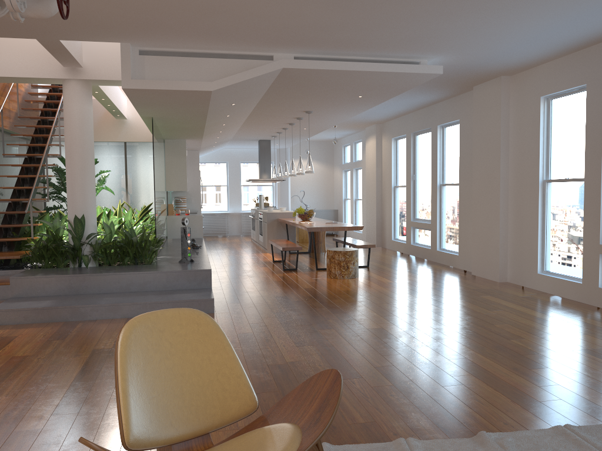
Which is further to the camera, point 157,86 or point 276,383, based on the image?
point 157,86

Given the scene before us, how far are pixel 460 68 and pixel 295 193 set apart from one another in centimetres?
906

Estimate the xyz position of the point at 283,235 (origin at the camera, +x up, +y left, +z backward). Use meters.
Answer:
(-0.20, 0.37, -10.68)

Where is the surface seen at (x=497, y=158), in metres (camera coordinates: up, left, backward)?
(0.89, -2.60, -6.90)

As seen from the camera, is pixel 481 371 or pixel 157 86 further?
pixel 157 86

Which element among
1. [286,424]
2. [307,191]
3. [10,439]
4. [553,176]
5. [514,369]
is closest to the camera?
[286,424]

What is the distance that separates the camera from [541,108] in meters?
6.22

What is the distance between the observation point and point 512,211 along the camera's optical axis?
22.3ft

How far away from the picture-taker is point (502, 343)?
4166 millimetres

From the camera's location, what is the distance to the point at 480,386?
10.7ft

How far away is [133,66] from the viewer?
5.25m

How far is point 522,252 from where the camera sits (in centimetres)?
663

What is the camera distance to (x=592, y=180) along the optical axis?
544 centimetres

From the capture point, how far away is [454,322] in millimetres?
4859

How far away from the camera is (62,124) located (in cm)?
1003

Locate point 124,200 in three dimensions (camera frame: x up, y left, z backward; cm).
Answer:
(50, 353, -1043)

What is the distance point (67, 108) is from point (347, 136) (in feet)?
28.8

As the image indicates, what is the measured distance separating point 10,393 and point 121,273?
2.54 meters

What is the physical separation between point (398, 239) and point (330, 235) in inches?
171

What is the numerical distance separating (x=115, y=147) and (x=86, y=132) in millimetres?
4337

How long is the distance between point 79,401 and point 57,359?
0.95 m

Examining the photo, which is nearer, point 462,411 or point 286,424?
point 286,424

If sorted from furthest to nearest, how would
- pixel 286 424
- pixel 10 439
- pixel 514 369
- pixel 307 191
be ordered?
pixel 307 191
pixel 514 369
pixel 10 439
pixel 286 424
